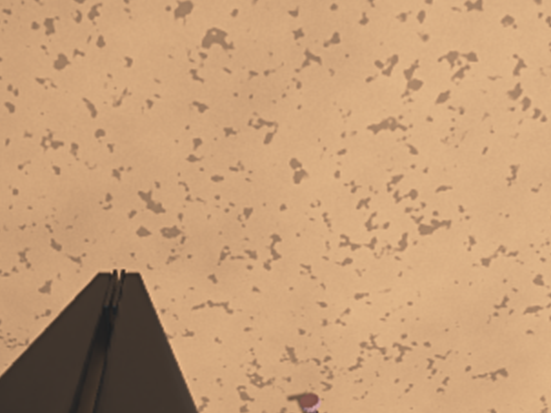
Q1. Depth check: which is nearer the camera, the bolt at pixel <311, 408> or the surface at <320, 115>?
A1. The surface at <320, 115>.

Q2. I need to know if the surface at <211, 221> is closer than 110 millimetres to the camera. Reply YES or NO.
A2. NO.

Q3. Report the depth value at the surface at <153, 188>. Roughly is fine.
A3. 216 millimetres.

